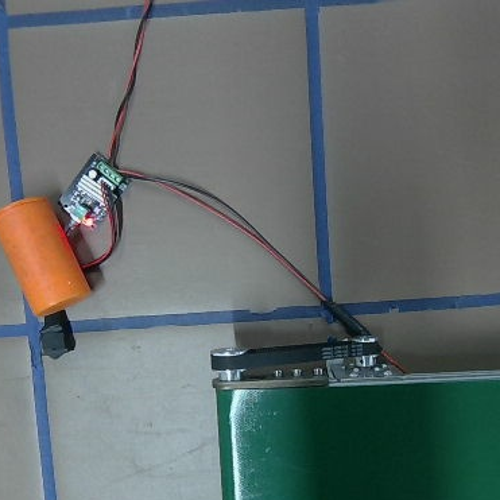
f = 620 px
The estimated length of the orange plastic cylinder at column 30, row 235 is 0.08 m.
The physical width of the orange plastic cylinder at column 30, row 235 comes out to 0.04 m.
